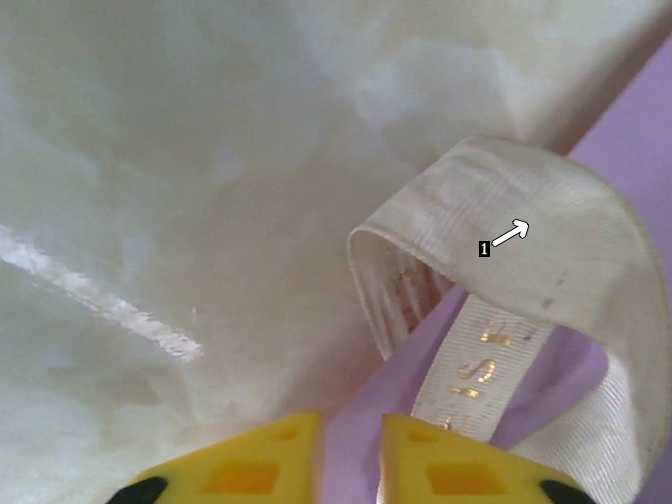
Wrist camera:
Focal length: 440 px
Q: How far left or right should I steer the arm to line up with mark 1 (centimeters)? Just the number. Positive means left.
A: -3.2
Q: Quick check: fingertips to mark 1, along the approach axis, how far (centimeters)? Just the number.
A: 0.8
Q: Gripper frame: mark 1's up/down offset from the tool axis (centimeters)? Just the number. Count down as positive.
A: -4.4
